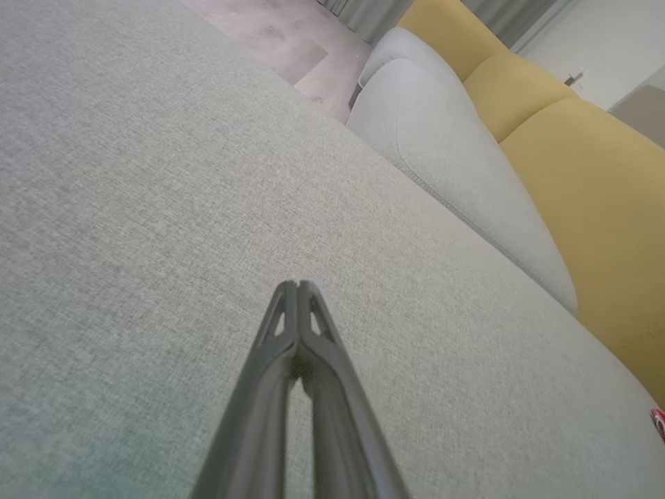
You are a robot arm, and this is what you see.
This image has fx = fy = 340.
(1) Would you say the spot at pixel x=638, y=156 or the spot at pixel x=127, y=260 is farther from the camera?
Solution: The spot at pixel x=638, y=156.
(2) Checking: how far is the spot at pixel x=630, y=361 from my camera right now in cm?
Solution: About 71.9 cm.
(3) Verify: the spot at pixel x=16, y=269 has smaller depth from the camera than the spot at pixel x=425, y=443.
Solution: Yes.
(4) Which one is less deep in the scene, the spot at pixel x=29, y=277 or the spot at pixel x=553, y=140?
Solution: The spot at pixel x=29, y=277.
